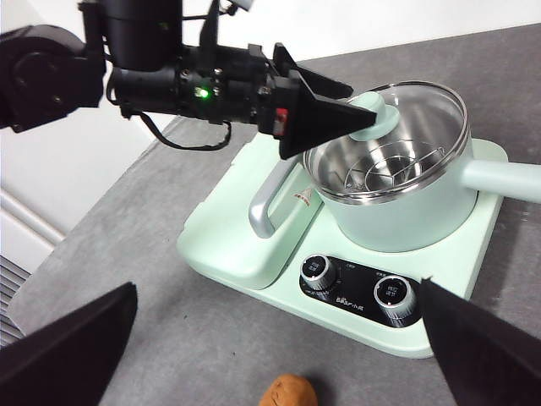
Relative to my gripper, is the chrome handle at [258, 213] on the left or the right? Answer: left
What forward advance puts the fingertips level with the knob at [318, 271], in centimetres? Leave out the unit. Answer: 23.2
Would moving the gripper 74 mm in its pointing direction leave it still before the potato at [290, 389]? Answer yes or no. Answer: yes
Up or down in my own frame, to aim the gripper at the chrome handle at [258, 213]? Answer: down
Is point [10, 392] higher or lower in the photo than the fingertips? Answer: lower
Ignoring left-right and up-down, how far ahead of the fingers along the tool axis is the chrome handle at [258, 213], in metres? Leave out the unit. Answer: 0.283
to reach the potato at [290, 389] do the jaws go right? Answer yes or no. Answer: yes
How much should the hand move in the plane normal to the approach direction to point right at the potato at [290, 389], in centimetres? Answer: right by 1.2, down by 22.2
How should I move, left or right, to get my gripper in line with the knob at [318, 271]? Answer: right
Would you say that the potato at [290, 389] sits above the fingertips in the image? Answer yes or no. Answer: no
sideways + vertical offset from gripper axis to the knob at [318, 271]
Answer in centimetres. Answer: right by 4.1, down by 13.4
